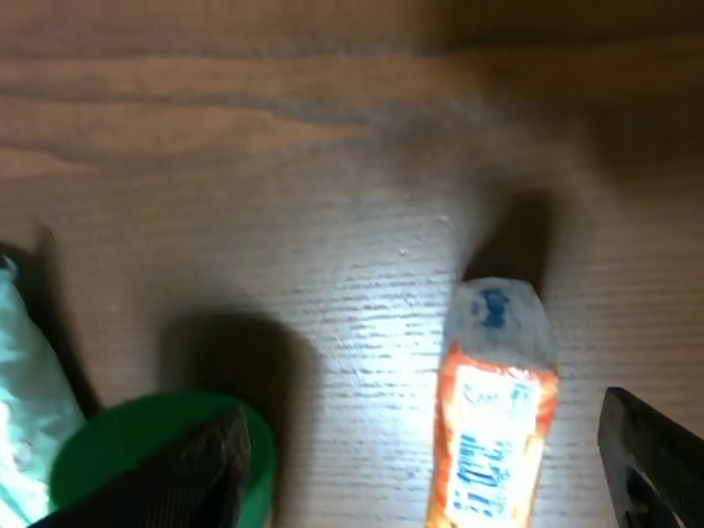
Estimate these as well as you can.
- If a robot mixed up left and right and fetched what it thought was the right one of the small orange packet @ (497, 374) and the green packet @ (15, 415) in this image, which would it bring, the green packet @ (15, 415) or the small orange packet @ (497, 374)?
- The green packet.
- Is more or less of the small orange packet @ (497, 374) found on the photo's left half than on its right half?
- Less.
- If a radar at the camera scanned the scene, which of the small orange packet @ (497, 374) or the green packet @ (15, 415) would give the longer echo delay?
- The green packet.
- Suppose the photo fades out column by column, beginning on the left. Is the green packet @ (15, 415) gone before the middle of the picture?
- Yes.
